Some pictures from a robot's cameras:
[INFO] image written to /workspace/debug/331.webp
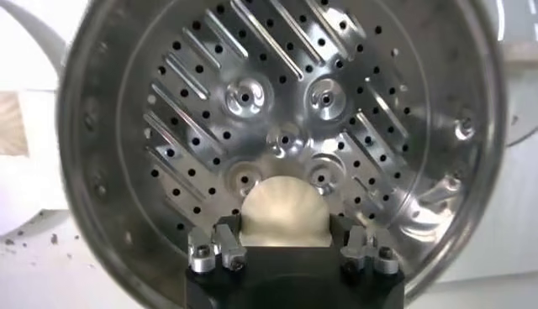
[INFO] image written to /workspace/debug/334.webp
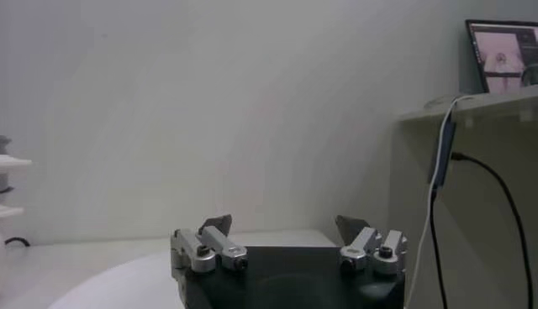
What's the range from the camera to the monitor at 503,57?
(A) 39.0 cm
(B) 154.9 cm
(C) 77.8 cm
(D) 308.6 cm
(C) 77.8 cm

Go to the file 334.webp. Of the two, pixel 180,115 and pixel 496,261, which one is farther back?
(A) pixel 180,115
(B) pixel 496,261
(B) pixel 496,261

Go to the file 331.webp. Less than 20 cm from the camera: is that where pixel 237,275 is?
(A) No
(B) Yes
(B) Yes

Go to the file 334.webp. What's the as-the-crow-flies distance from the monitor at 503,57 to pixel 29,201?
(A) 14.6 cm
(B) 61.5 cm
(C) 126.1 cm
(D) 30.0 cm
(C) 126.1 cm

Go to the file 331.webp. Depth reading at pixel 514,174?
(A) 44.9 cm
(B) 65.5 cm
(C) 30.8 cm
(A) 44.9 cm

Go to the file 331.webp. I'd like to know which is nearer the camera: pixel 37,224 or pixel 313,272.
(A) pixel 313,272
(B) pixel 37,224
(A) pixel 313,272

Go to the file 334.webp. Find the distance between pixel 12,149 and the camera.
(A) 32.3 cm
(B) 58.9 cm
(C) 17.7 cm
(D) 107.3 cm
(B) 58.9 cm

